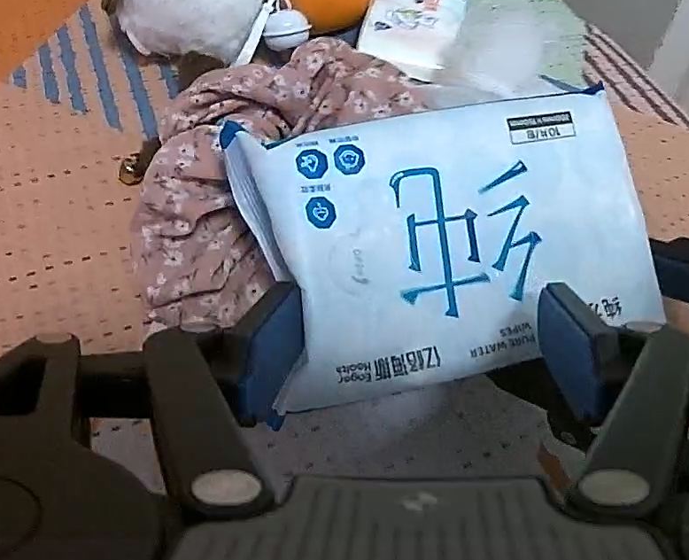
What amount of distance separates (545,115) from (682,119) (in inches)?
6.30

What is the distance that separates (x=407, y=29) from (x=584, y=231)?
0.130 meters

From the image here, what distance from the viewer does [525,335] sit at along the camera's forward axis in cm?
15.9

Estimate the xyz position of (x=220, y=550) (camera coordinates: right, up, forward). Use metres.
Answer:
(-0.012, -0.026, 0.058)

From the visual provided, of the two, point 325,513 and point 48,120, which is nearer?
point 325,513

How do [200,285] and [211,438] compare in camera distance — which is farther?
[200,285]

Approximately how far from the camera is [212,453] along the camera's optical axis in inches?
2.97

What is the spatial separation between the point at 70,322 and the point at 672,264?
0.597 ft

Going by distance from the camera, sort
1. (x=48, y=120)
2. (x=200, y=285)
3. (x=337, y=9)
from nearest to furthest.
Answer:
(x=200, y=285) → (x=48, y=120) → (x=337, y=9)

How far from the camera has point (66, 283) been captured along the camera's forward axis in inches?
8.01

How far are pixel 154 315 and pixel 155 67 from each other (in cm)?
12.2

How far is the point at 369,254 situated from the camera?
0.520 feet

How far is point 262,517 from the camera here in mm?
64

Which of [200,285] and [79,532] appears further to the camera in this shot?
[200,285]

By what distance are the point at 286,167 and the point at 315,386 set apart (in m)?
0.053

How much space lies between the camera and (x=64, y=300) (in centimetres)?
20.0

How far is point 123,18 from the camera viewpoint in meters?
0.244

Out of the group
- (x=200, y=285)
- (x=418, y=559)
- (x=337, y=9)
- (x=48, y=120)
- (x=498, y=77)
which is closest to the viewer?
(x=418, y=559)

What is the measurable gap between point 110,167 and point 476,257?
0.468 feet

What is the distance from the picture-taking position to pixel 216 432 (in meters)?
0.080

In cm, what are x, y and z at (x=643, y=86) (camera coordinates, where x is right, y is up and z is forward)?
(14.9, 9.3, 29.5)

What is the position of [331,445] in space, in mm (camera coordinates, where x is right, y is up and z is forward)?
(-4, -47, 184)

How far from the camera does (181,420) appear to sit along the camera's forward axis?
0.082m
